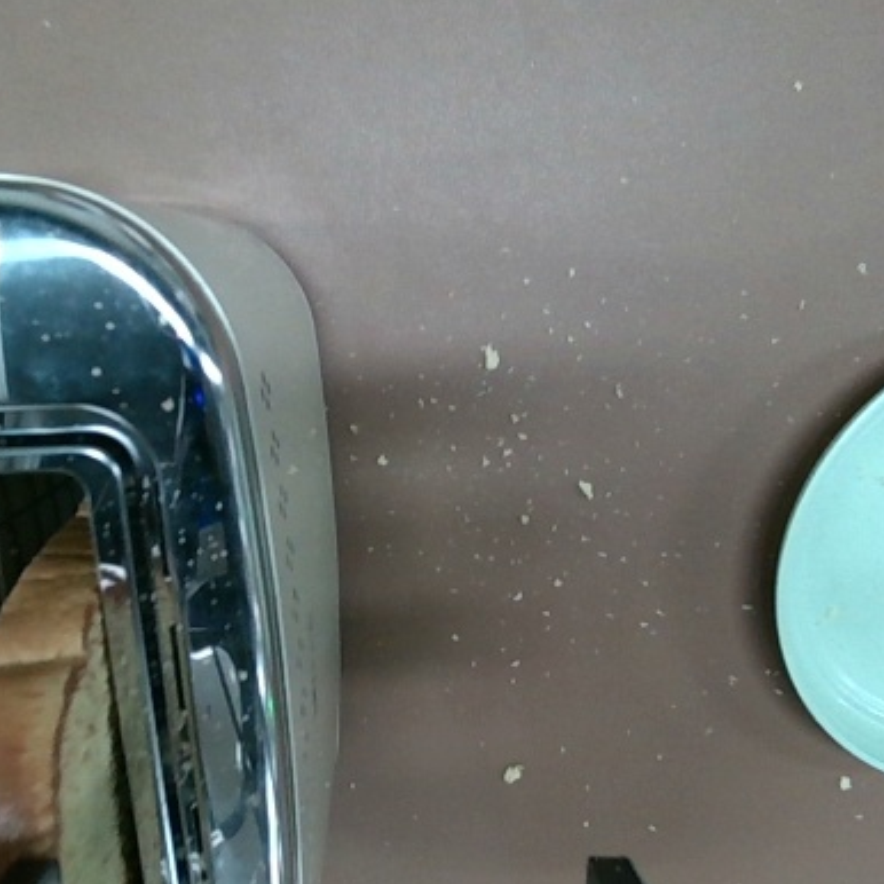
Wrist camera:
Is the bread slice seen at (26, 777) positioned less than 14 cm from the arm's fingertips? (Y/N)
Y
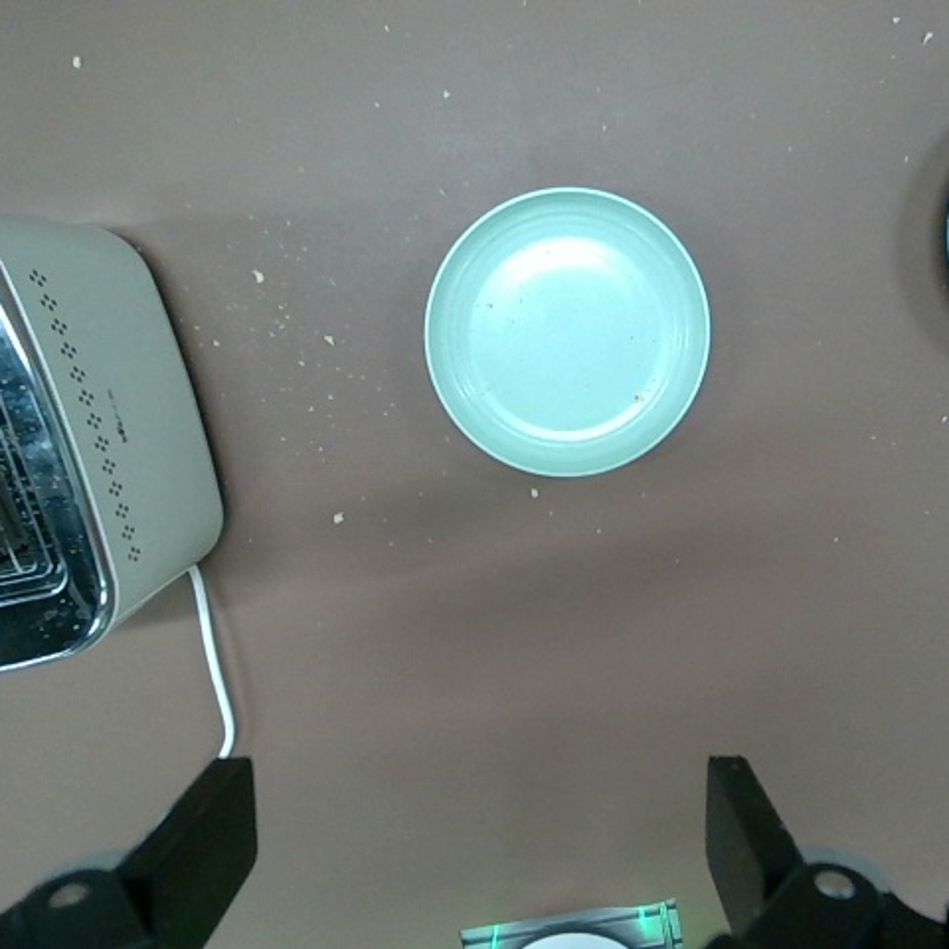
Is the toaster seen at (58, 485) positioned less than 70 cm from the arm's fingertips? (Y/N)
Y
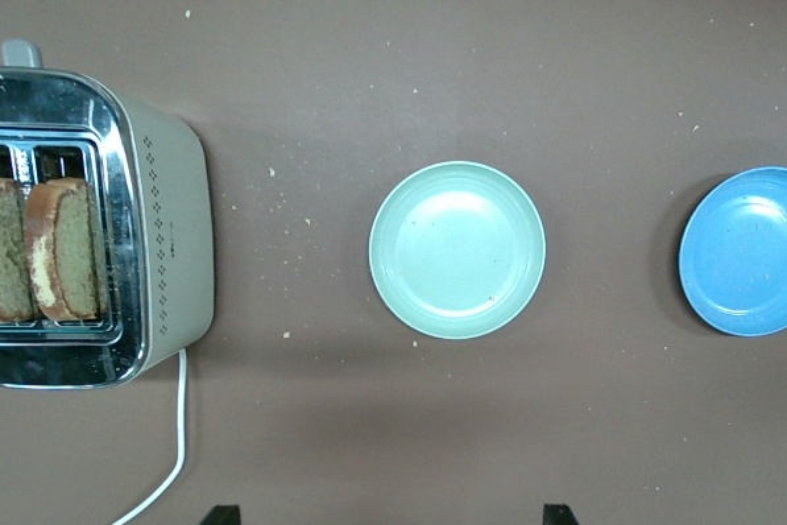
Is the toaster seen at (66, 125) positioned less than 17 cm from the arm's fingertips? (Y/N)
N
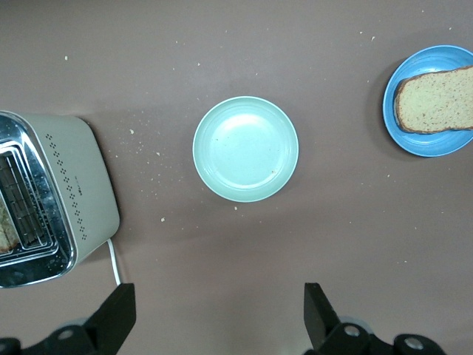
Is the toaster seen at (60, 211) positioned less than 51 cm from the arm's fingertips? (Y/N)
Y
